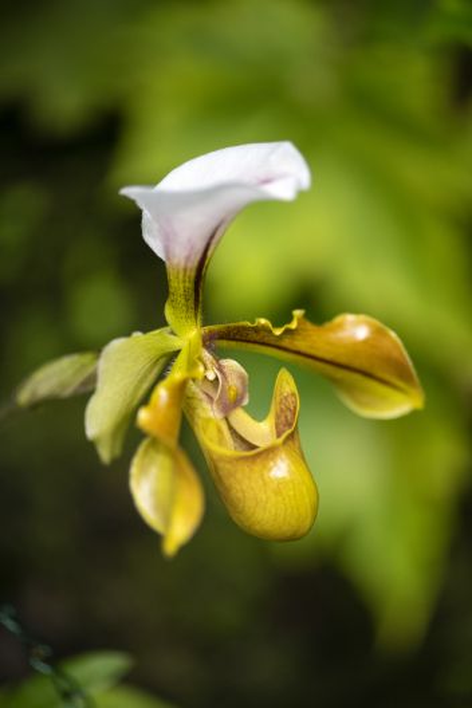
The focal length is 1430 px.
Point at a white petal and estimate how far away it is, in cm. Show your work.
Location: (215, 196)
Endpoints: (142, 232), (299, 153)
Span in pixels = √((299 − 142)² + (232 − 153)²) = 176 px
Actual span ≈ 2.7 cm
Distance = focal length × actual span ÷ span in pixels = 1430 × 2.7 ÷ 176 = 21.9 cm
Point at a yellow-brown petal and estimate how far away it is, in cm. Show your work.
Location: (338, 358)
Endpoints: (204, 329), (421, 390)
Span in pixels = √((421 − 204)² + (390 − 329)²) = 225 px
Actual span ≈ 3.9 cm
Distance = focal length × actual span ÷ span in pixels = 1430 × 3.9 ÷ 225 = 24.8 cm
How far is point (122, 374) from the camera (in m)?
0.240
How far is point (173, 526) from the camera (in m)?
0.214
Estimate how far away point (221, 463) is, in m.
0.236
